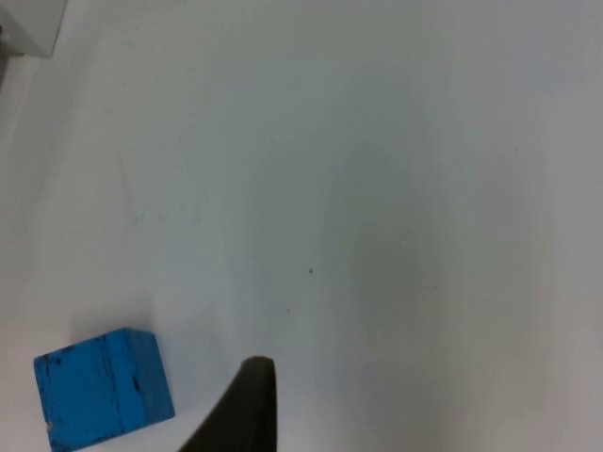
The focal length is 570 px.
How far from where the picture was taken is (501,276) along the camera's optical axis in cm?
33.6

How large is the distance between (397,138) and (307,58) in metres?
0.080

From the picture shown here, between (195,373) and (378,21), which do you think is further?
(378,21)

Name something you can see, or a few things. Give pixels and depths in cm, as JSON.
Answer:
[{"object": "block", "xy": [102, 386], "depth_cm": 28.5}]

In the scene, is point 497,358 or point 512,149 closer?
point 497,358

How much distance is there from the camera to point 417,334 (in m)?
0.330

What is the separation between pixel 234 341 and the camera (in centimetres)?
33.4

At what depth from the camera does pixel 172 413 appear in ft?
1.058

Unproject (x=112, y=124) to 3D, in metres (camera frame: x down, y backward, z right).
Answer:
(-0.076, -0.371, -0.121)

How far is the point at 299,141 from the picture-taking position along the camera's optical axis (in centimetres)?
36.3

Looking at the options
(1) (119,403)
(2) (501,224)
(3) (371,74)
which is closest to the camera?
(1) (119,403)

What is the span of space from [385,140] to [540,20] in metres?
0.131

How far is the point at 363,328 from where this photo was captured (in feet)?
1.089

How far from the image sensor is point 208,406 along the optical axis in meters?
0.326

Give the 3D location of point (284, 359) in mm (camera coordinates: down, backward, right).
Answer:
(67, -330, -9)

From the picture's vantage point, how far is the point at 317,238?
34.7 cm

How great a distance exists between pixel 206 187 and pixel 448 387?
0.186 m

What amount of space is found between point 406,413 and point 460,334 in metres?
0.054
